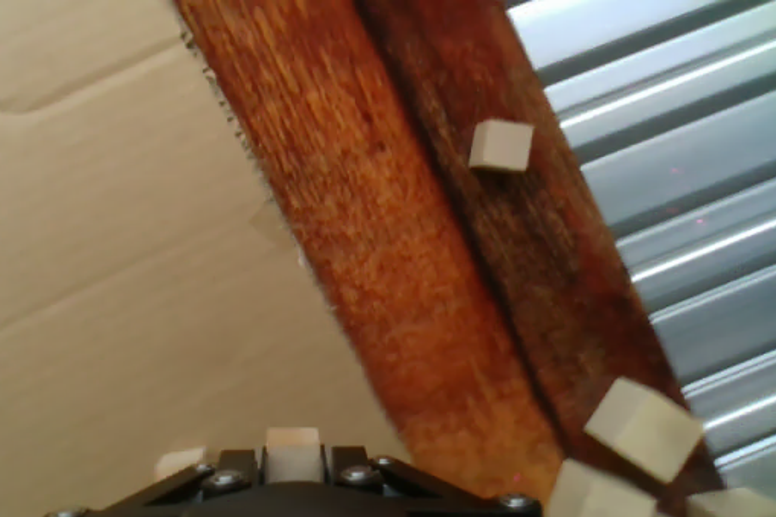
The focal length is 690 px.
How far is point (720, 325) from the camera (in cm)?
32.9
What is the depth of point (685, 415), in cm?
29.9
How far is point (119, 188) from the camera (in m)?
0.30
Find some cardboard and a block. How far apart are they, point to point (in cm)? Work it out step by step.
Cardboard: at (41, 195), depth ≈ 30.3 cm
Block: at (641, 424), depth ≈ 29.8 cm
Gap across the image ≈ 27.8 cm
Depth gap = 30.3 - 29.8 = 0.5 cm
Total distance = √(gap across the image² + depth gap²) = √(27.8² + 0.5²) = 27.8 cm
